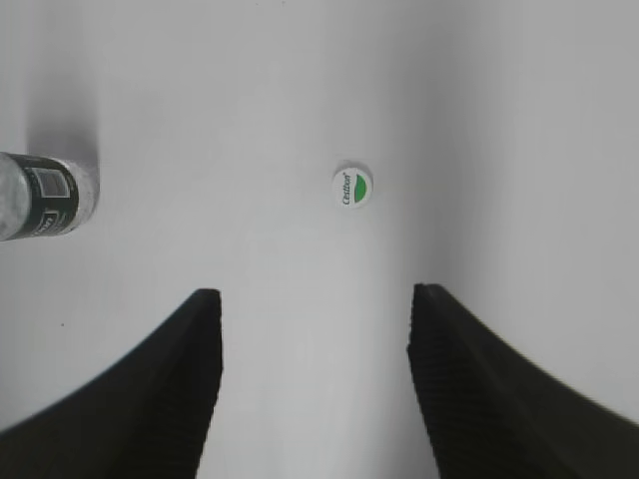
Range to the surface at (x=448, y=181), in cm? A rough figure will do. Reply in plain English. Answer: Along the camera's viewing axis, the surface at (x=448, y=181) is 36cm out.
Please tell me the depth of the cap at (x=353, y=185) as seen from the camera. Report lengths in cm. A rough figure will do. Reply in plain English. Answer: The cap at (x=353, y=185) has a depth from the camera of 37cm.
If you stretched a string from the surface at (x=273, y=328) straight to the cap at (x=353, y=185), how long would it be, in cm? A rough figure will do. Reply in plain English. Answer: distance from the surface at (x=273, y=328) to the cap at (x=353, y=185) is roughly 13cm
What's the depth of the bottle at (x=45, y=197) in this frame, in cm? A rough figure will do. Reply in plain English. Answer: Relative to the camera, the bottle at (x=45, y=197) sits at a depth of 33cm.
Out of the surface at (x=605, y=236) and the surface at (x=434, y=319), which one is the farther away? Reply in plain English. Answer: Comparing the surface at (x=434, y=319) and the surface at (x=605, y=236), the more distant object is the surface at (x=605, y=236).
What's the range from the camera to the surface at (x=466, y=161), in cm? A rough figure will do. Reply in plain English. Answer: The camera is separated from the surface at (x=466, y=161) by 36cm.
What is the depth value of the surface at (x=273, y=328), in cm? A rough figure will do. Reply in plain English. Answer: The distance from the camera to the surface at (x=273, y=328) is 38cm.
How far apart are the surface at (x=466, y=161) and the bottle at (x=45, y=197) in real space, point to point, in cm? A rough figure will do. Reply in plain English. Answer: A straight line from the surface at (x=466, y=161) to the bottle at (x=45, y=197) would be 29cm long.
